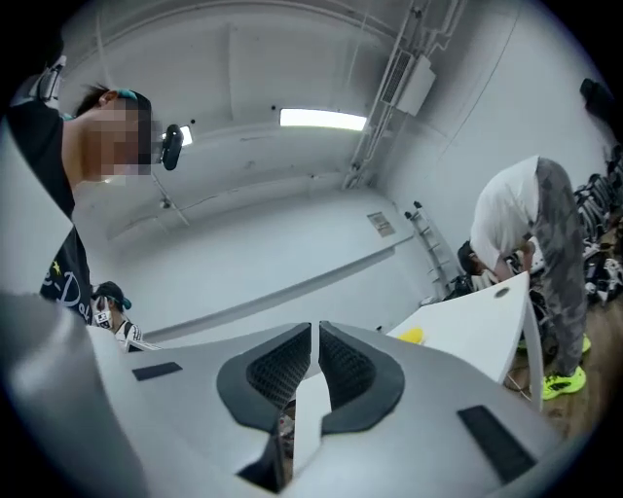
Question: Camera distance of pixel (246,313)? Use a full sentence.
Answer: The z-distance from the camera to pixel (246,313) is 1.79 m.

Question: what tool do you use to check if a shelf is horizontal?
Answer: A spirit level.

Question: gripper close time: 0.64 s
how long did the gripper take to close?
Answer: It took 0.64 s to close.

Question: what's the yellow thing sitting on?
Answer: It's on the white table.

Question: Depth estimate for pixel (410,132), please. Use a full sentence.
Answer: The z-distance from the camera to pixel (410,132) is 2.12 m.

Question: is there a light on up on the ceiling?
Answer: Yes, a bright rectangular ceiling light is on.

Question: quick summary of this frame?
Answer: A fisheye view past a gripper's dark jaws shows a white-walled room with a few people, one of them bending over near a white table.

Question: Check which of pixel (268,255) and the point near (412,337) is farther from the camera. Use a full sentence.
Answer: Depth comparison of pixel (268,255) and the point near (412,337): the farther is pixel (268,255).

